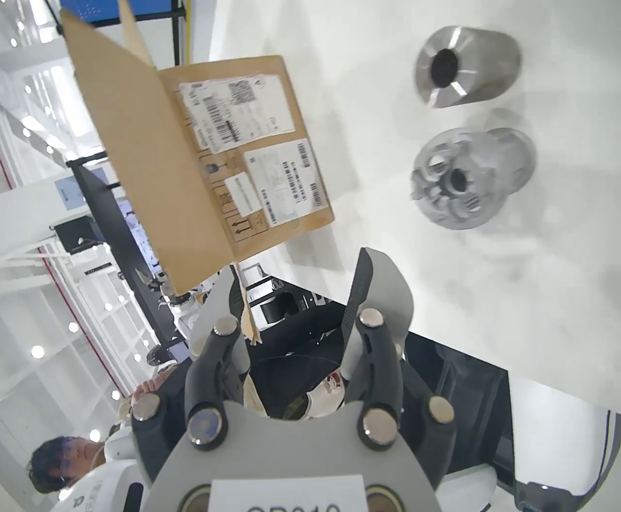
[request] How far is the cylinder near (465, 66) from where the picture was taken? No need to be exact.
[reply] roughly 11 centimeters
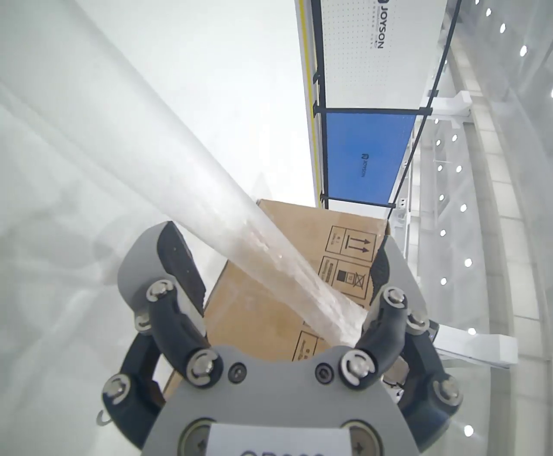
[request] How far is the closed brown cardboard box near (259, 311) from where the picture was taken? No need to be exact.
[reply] roughly 20 centimeters
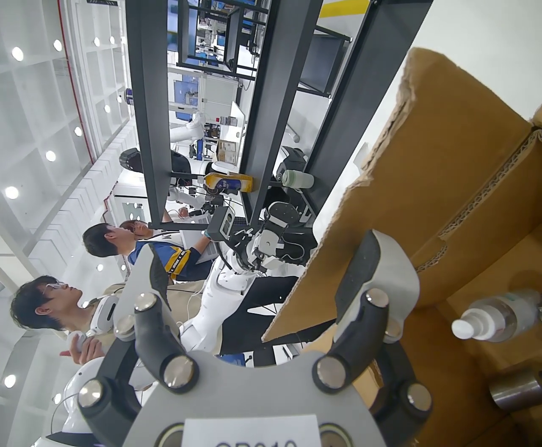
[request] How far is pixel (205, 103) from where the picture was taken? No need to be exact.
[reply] roughly 367 centimeters
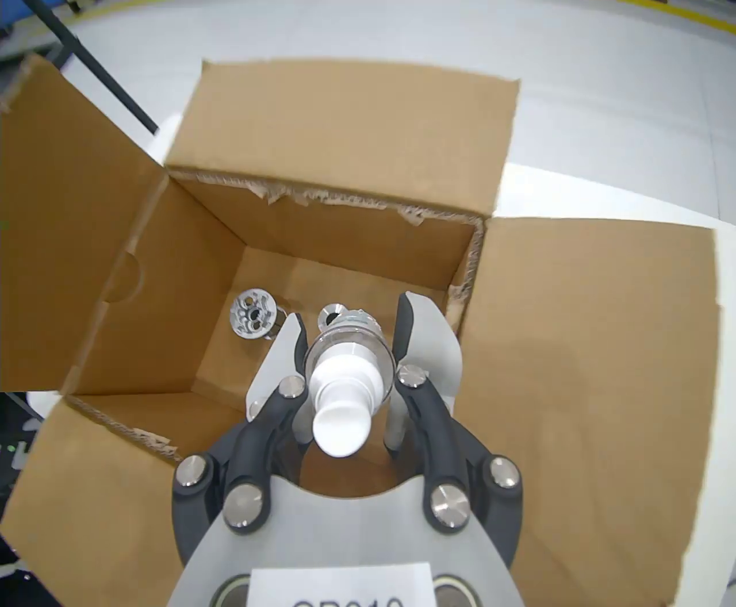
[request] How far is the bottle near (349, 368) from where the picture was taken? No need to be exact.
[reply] roughly 9 centimeters
